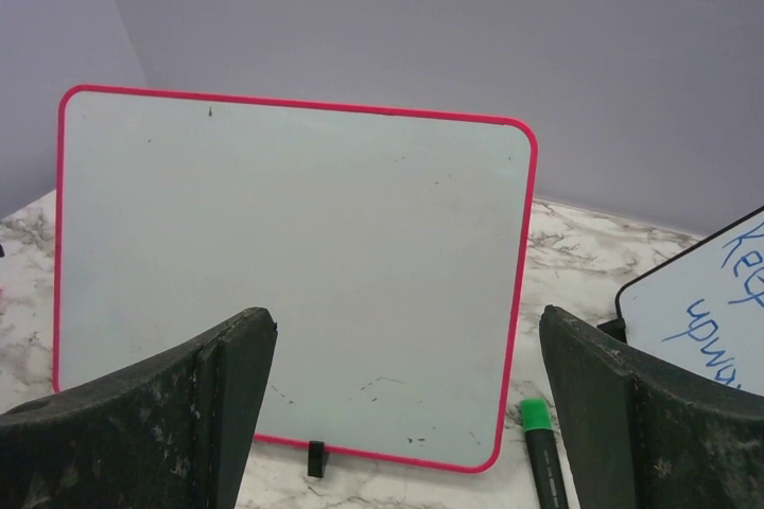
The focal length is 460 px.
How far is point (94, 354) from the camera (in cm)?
42.0
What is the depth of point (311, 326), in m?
0.395
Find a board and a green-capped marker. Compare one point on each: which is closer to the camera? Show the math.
Board: at (333, 214), depth: about 38.4 cm
Green-capped marker: at (533, 407), depth: about 44.6 cm
Comparison: 38.4 < 44.6
Closer to the camera: board
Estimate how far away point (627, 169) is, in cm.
66.5
